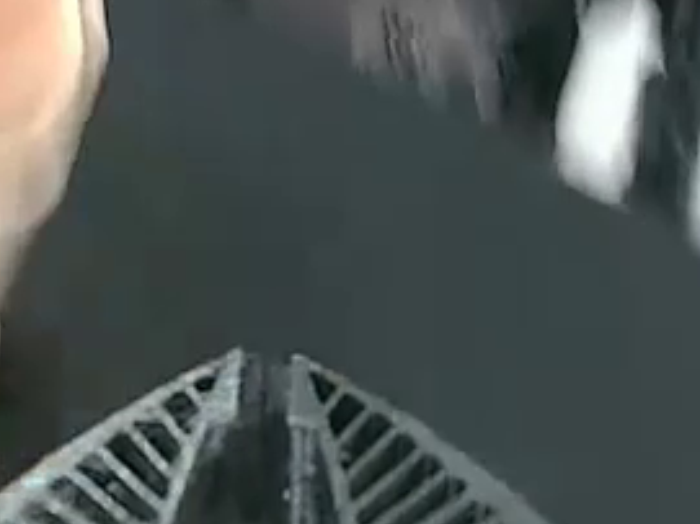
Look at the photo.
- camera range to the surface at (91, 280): 39.6 cm.
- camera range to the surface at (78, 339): 38.6 cm.
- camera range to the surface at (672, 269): 48.7 cm.
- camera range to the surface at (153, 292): 40.3 cm.
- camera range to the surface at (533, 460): 43.0 cm.
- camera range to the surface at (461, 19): 150.1 cm.
